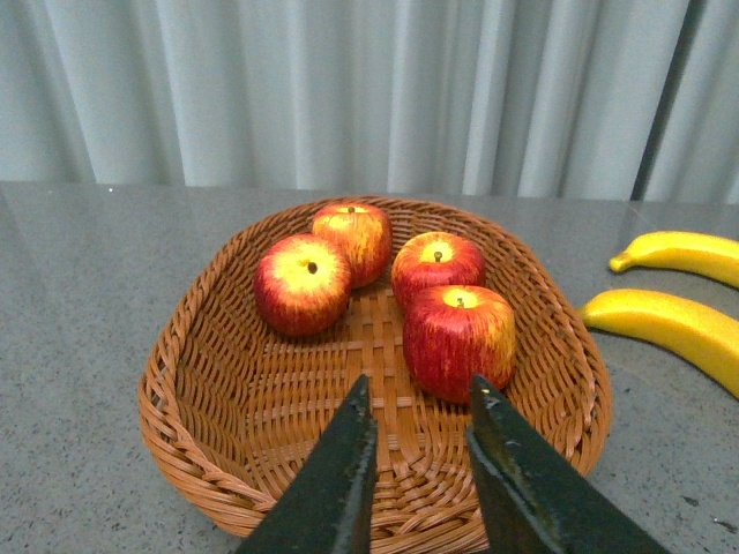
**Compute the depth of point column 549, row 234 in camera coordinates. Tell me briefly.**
Around 542 mm.

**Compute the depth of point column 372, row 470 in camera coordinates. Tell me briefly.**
Around 80 mm.

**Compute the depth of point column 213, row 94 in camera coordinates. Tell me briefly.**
Around 617 mm.

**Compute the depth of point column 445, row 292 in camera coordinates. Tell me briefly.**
Around 281 mm.

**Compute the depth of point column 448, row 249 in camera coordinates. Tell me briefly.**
Around 331 mm.

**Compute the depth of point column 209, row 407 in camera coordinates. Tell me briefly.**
Around 244 mm.

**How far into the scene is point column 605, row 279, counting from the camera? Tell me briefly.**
Somewhere near 448 mm.

